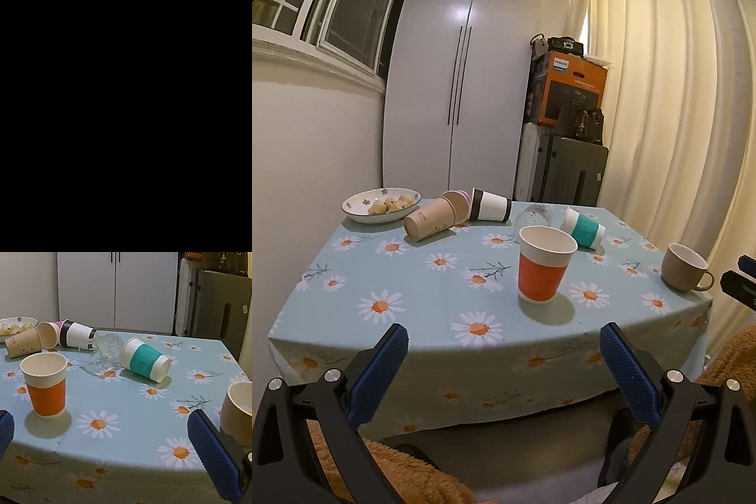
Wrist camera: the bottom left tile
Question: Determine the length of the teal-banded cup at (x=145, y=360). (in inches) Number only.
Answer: 4.1

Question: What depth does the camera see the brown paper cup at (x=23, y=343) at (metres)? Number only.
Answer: 0.519

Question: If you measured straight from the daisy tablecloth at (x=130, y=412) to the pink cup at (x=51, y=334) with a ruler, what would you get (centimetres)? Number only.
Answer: 31.0

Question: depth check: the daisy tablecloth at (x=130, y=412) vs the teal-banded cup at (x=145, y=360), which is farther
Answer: teal-banded cup

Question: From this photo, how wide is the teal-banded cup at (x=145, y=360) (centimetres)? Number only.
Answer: 6.3

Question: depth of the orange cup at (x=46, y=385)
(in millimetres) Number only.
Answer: 295

